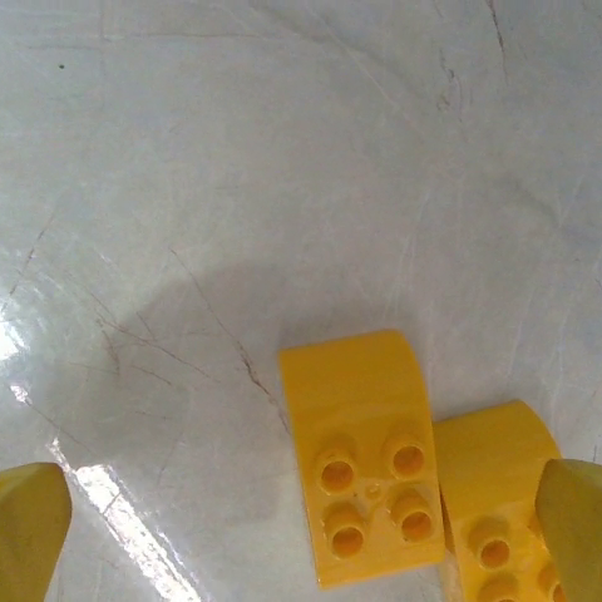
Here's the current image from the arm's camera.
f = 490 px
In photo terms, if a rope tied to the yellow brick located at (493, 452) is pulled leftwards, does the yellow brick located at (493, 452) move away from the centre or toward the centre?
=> toward the centre
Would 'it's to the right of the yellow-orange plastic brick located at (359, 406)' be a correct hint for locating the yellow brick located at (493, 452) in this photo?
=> yes
